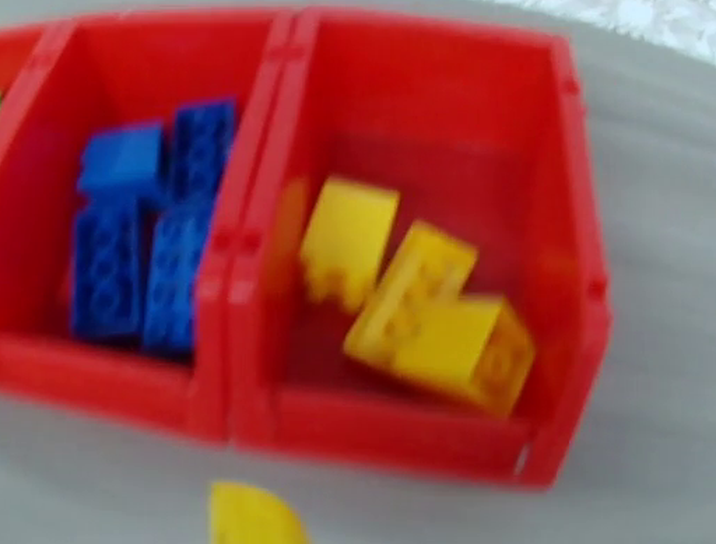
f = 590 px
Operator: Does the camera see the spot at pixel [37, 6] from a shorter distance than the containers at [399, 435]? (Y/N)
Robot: N.
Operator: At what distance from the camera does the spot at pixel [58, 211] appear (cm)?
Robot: Estimated at 25.2 cm.
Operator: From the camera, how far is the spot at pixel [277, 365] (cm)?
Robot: The camera is 21.7 cm from the spot at pixel [277, 365].
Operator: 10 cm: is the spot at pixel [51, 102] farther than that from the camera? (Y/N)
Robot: Y.
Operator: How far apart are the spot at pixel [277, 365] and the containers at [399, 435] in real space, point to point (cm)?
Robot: Roughly 5.4 cm.
